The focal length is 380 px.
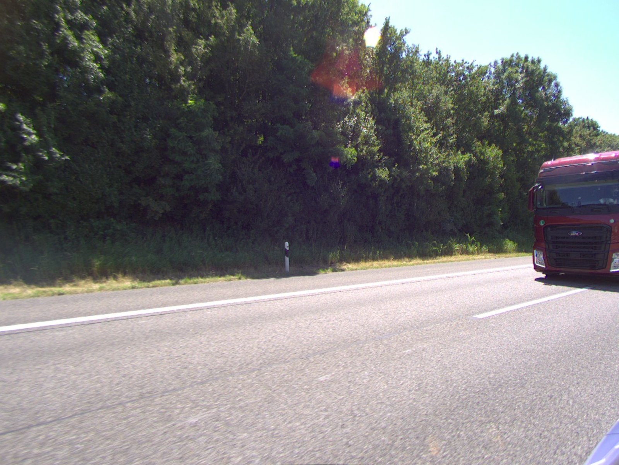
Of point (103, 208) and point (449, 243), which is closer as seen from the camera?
point (103, 208)

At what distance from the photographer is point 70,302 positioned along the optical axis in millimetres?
7608

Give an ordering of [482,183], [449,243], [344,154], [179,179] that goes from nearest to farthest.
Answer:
[179,179], [344,154], [449,243], [482,183]

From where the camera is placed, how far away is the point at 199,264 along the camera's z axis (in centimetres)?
1300

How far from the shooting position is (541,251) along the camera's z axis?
11912 millimetres

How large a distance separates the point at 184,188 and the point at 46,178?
428 cm

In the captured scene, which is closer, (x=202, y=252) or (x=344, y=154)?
(x=202, y=252)

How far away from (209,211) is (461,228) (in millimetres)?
18750

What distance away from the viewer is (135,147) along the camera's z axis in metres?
13.8

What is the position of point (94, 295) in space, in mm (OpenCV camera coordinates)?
(-4632, 1294, 8474)

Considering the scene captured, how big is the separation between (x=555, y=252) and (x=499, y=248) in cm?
1420

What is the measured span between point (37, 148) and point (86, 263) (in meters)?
3.35

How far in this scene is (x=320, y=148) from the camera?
16.3m

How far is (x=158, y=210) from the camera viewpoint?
16338 mm

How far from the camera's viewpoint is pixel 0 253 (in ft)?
35.9

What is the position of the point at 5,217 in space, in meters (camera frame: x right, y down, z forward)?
(-9.90, -0.47, 12.87)

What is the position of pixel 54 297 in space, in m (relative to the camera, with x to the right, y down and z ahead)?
(-5.28, 1.29, 8.17)

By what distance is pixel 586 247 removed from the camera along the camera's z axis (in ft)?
35.5

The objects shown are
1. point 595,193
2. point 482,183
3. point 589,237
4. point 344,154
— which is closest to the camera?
point 589,237

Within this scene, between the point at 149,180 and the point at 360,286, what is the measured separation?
11.3m

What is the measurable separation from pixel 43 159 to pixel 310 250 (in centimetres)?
967

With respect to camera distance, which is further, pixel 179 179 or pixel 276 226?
pixel 276 226

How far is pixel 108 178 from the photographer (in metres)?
13.4
